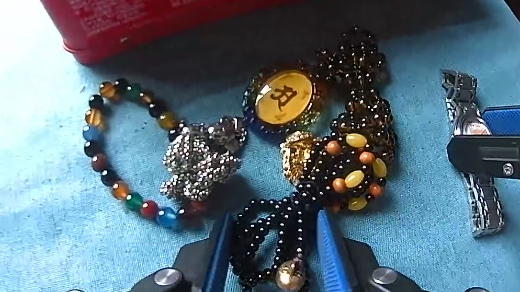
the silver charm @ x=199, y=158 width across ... 3 centimeters
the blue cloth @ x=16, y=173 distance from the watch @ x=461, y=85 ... 24 centimeters
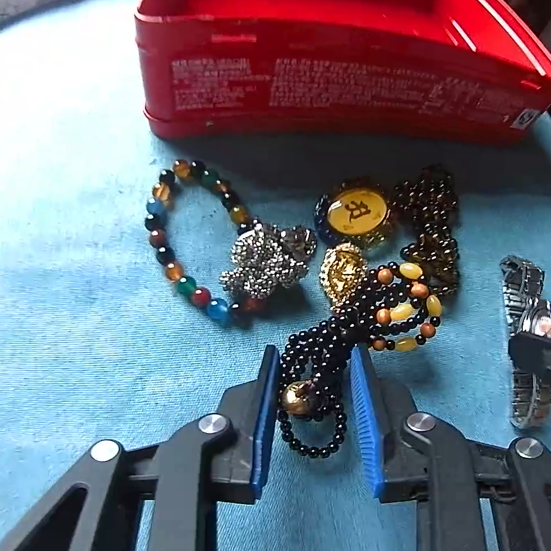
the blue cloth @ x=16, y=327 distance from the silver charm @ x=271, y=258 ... 12 centimeters
